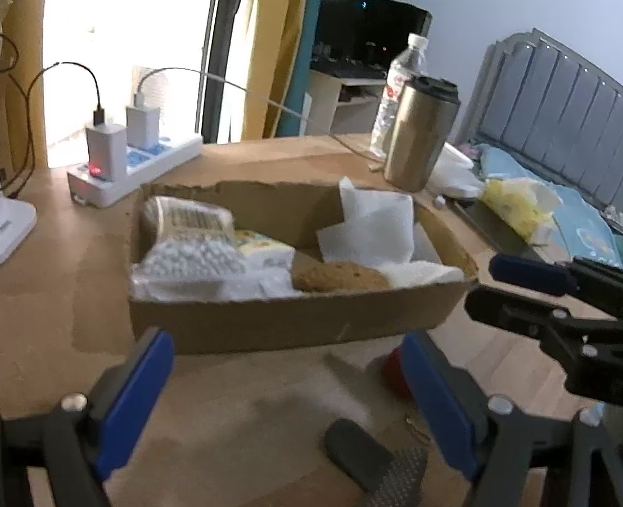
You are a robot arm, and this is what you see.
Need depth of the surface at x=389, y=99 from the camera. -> It's 52.3 cm away.
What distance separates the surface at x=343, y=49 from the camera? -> Approximately 165.7 cm.
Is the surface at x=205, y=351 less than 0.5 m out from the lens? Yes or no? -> Yes
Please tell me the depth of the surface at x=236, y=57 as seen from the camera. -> Looks like 111.1 cm.
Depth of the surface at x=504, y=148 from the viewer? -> Depth: 191.2 cm.
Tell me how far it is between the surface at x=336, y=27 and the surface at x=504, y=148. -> approx 128.3 cm
